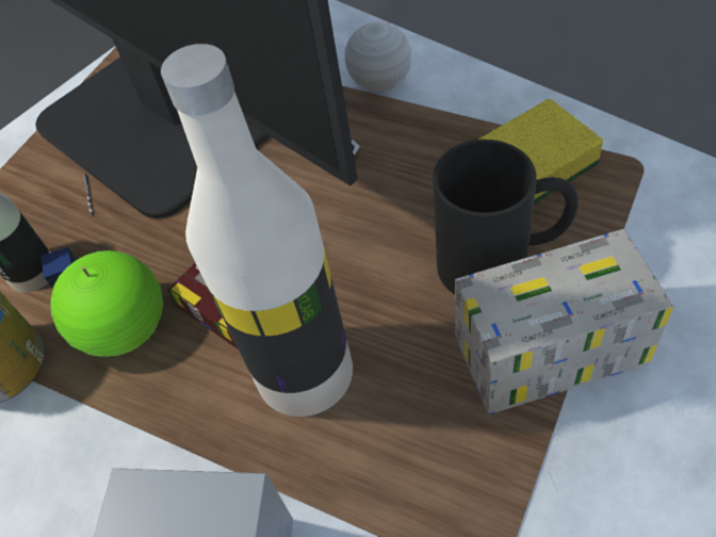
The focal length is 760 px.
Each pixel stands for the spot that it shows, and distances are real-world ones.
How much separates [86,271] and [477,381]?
30.1cm

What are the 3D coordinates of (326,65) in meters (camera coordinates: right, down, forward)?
(-0.019, -0.125, 0.465)

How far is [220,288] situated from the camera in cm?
43.8

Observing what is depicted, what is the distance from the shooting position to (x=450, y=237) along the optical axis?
55.8 centimetres

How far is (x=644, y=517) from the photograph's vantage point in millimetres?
501

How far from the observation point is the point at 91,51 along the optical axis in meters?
1.878

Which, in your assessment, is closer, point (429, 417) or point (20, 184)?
point (429, 417)

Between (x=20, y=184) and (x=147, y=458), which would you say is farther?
(x=20, y=184)

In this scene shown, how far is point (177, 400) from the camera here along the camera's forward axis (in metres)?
0.589

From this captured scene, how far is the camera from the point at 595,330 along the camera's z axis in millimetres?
492

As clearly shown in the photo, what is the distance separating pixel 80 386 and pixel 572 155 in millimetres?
450

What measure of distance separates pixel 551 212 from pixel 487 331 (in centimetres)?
19.6

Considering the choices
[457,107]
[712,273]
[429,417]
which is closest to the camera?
[429,417]

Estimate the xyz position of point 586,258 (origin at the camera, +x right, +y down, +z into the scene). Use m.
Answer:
(0.159, -0.007, 0.525)

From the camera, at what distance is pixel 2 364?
57.6cm

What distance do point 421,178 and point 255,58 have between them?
0.733ft

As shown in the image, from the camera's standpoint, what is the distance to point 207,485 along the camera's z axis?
0.454 meters
